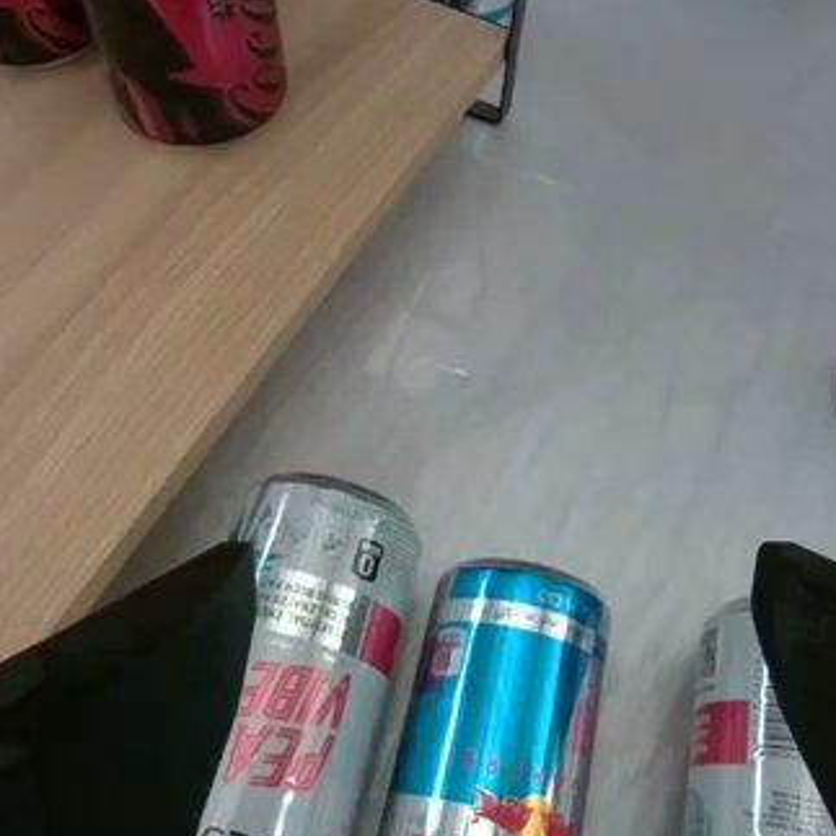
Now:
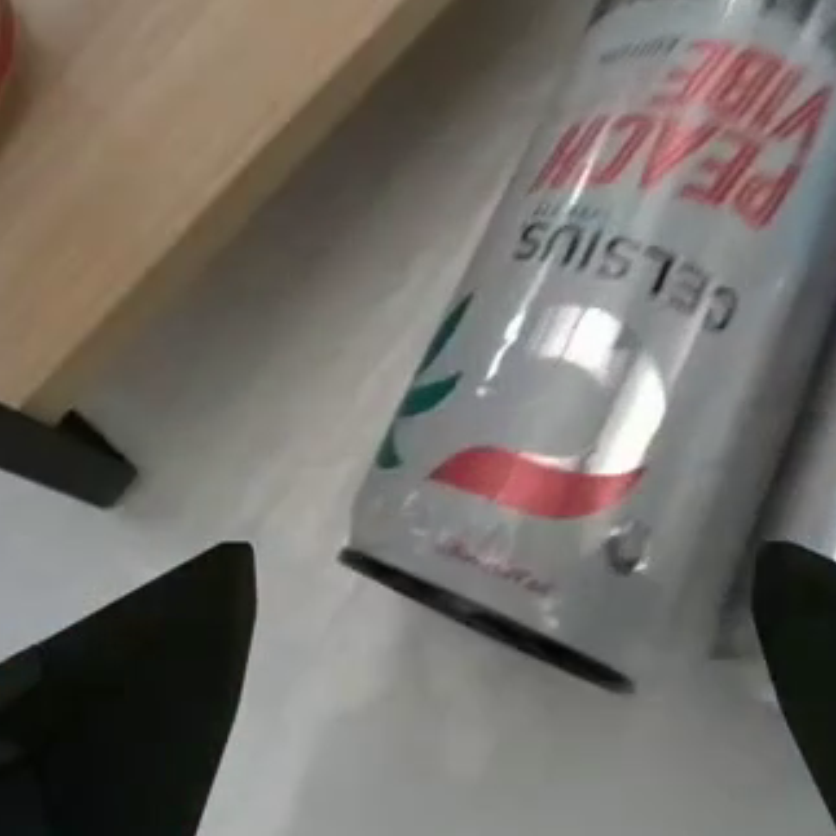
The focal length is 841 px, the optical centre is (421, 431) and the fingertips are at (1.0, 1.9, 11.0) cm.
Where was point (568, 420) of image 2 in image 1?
out of view
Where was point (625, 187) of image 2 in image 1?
[218, 784]
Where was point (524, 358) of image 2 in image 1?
out of view
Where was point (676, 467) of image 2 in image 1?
out of view
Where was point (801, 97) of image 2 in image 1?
[329, 689]
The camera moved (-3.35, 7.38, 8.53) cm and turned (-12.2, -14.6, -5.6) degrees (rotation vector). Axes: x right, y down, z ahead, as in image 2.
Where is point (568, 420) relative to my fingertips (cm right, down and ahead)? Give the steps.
Match in image 1: out of view, so can't triangulate
Depth ≈ 11.7 cm
Right of the camera = (x - centre x) * depth / focal length = (568 - 421) * 11.7 / 841 = 2.0 cm
Down from the camera = (y - centre y) * depth / focal length = (420 - 431) * 11.7 / 841 = -0.2 cm
Offset = (right, down, depth) - fingertips = (2.0, -0.2, 11.7) - (1.0, 1.9, 11.0) = (1.0, -2.1, 0.7) cm
Is that point where the fingertips would close? maybe
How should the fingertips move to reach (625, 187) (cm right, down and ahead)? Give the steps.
Match in image 1: (218, 784)
Lens distortion: small
Corrected for the turn = (218, 784) rotated by (12.2, 14.6, 5.6) degrees = (420, 571)
Disparity in y = 571 - 187 = 384 px
Pixels from centre = 571 - 431 = 140 px
Depth = (focal length * move down - pixels from centre * move ahead) / disparity = (841 * 7.38 - 140 * 8.53) / 384 = (6206.58 - 1194.2) / 384 = 5012.38 / 384 = 13.1 cm
Right of the camera = (x - centre x) * depth / focal length = (625 - 421) * 13.1 / 841 = 3.2 cm
Down from the camera = (y - centre y) * depth / focal length = (187 - 431) * 13.1 / 841 = -3.8 cm
Offset = (right, down, depth) - fingertips = (3.2, -3.8, 13.1) - (1.0, 1.9, 11.0) = (2.2, -5.7, 2.1) cm
Is that point where the fingertips would close? no
